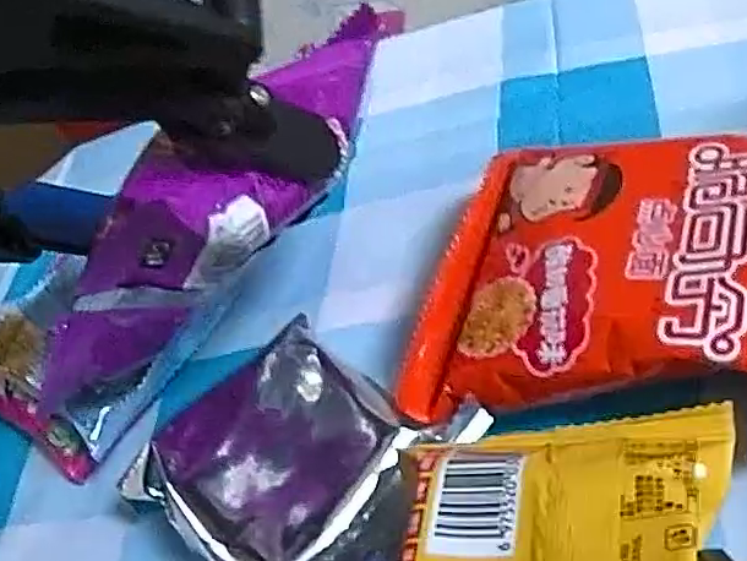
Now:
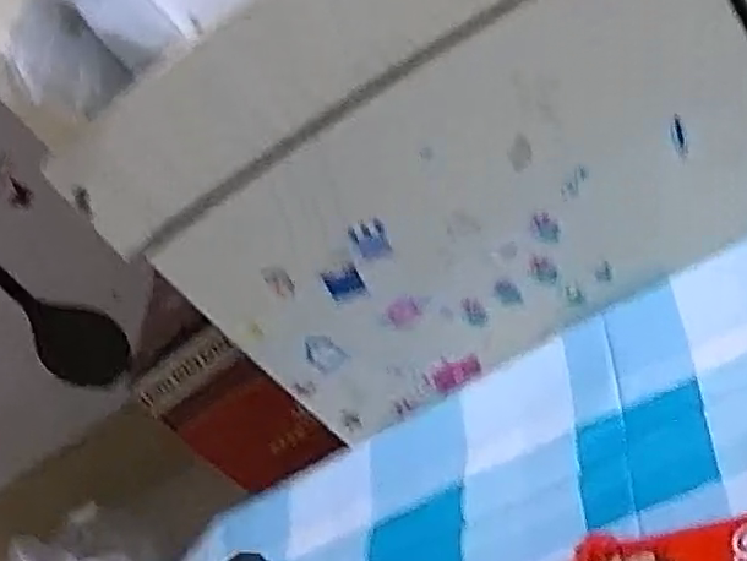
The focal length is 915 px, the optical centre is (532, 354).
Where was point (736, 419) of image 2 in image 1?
[686, 93]
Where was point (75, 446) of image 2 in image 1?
out of view
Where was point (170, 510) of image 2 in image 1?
hidden
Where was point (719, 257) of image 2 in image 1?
out of view
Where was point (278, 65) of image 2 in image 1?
out of view
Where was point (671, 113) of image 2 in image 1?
out of view
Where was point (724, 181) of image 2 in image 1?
out of view
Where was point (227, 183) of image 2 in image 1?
out of view
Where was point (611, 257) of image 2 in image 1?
out of view
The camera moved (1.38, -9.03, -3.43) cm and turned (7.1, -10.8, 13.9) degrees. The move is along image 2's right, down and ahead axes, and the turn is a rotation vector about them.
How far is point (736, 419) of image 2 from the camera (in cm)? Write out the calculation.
Match in image 1: (686, 93)
Lens distortion: too large to triangulate
Depth ~ 32.4 cm
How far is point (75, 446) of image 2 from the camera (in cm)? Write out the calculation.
Match in image 1: out of view, so can't triangulate
Depth ~ 108.5 cm
